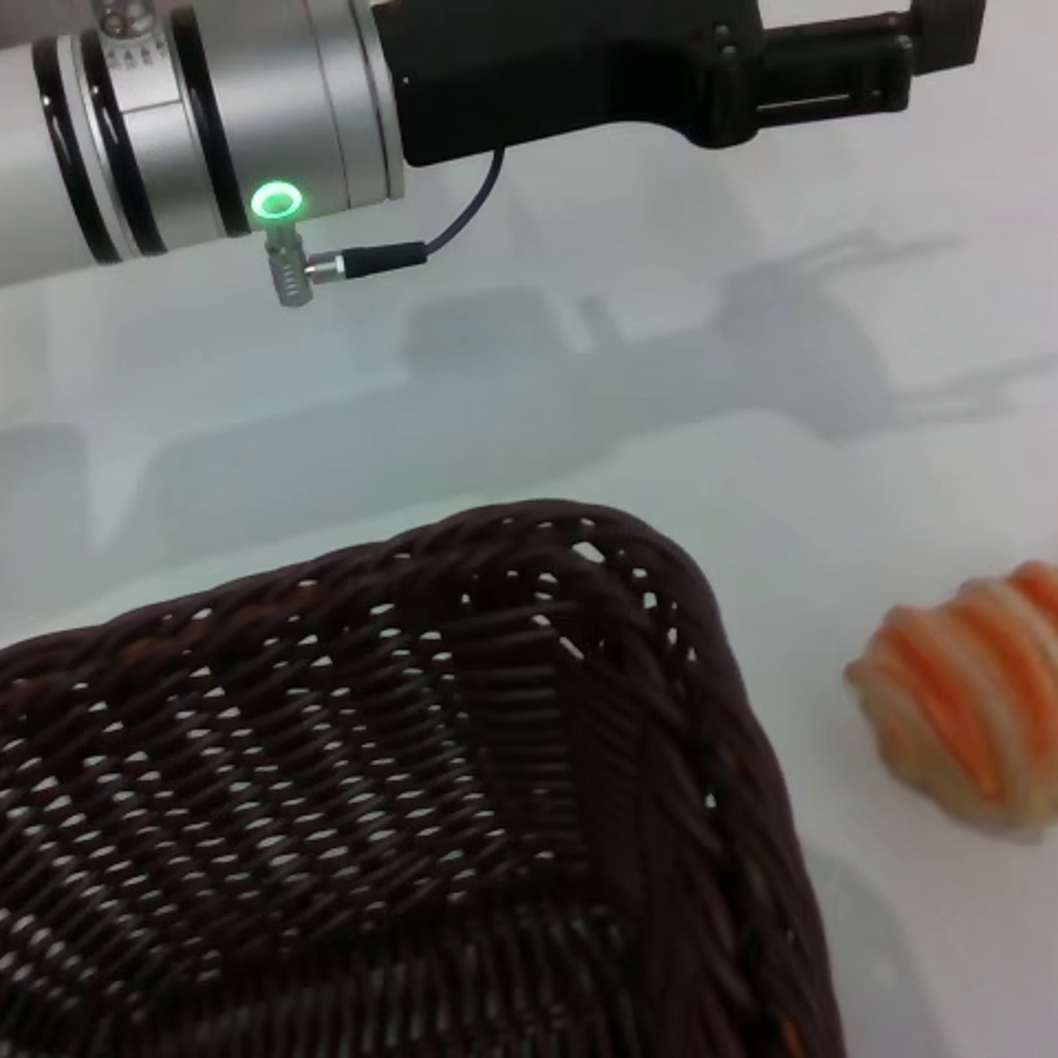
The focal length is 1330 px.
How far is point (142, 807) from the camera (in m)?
0.342
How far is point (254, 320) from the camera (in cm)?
52.6
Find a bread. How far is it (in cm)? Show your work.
Position in the image: (1006, 699)
Edges: (975, 582), (1053, 823)
Size in the image = √((1053 - 975)² + (823 - 582)²) = 253 px
Actual size ≈ 6.4 cm
Depth = focal length × actual size / size in the image = 1330 × 6.4 / 253 = 33.6 cm
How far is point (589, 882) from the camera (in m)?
0.379
